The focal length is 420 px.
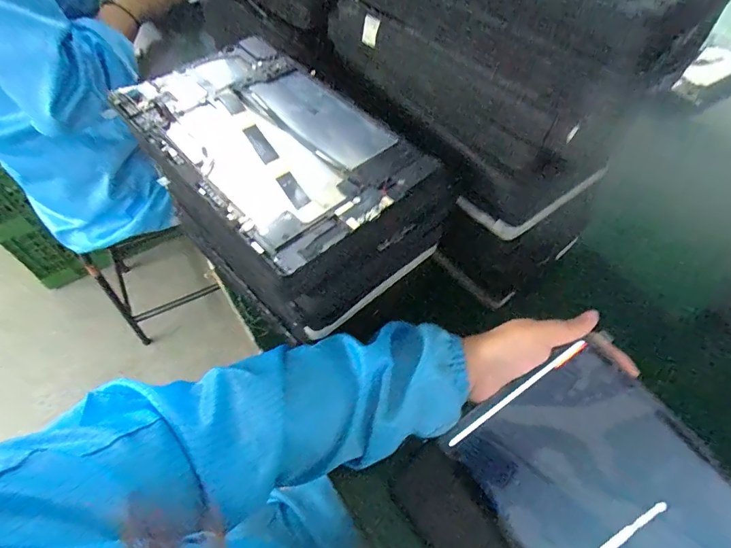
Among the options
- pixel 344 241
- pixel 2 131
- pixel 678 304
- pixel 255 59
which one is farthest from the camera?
pixel 2 131

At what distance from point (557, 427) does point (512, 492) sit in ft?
0.20

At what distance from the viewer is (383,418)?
30.6cm

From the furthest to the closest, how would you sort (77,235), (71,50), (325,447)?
(77,235), (71,50), (325,447)

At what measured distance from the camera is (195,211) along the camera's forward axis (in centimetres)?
41.0

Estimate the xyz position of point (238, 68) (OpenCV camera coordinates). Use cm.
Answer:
(-11.0, -17.8, 36.0)

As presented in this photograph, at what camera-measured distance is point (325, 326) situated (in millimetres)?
332

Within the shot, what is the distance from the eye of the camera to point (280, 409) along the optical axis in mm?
307

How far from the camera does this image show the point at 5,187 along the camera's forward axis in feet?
3.62

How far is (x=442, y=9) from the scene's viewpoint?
0.30m

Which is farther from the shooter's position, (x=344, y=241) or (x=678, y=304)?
(x=678, y=304)

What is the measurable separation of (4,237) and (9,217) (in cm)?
6.4

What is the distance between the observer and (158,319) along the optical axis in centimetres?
116.5

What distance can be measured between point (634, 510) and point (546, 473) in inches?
2.28

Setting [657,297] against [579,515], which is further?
[657,297]

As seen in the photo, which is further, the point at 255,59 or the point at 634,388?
the point at 255,59

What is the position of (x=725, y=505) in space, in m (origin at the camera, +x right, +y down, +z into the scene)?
(0.242, 0.155, 0.279)

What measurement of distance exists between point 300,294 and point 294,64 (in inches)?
8.69

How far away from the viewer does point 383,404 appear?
0.31m

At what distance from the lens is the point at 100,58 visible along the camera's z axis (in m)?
0.54

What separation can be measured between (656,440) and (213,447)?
1.012 ft

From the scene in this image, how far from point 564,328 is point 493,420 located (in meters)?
0.09

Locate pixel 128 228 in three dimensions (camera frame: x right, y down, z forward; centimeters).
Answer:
(-46.8, -9.1, 82.2)
